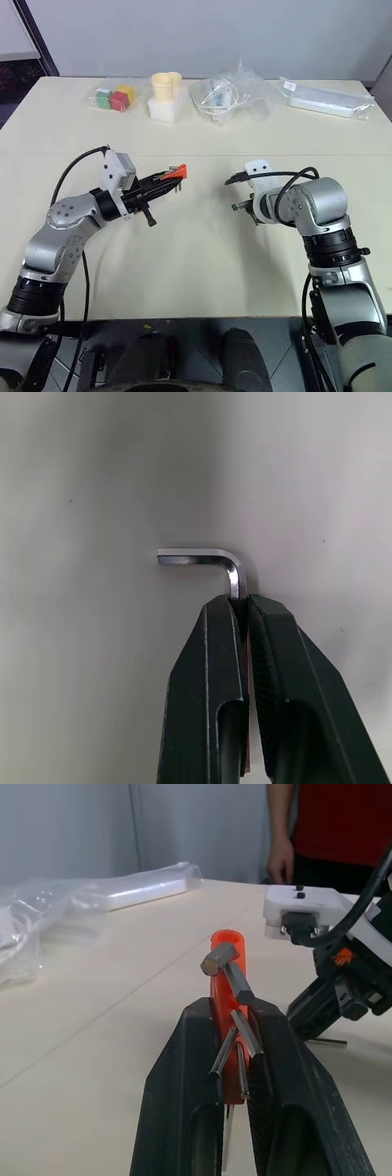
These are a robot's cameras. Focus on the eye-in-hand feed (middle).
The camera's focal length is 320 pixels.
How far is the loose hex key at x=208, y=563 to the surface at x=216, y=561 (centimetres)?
Roughly 0.2 cm in a straight line.
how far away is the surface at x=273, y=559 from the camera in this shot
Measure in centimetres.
That's 10.2 cm.
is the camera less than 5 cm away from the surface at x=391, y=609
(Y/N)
N
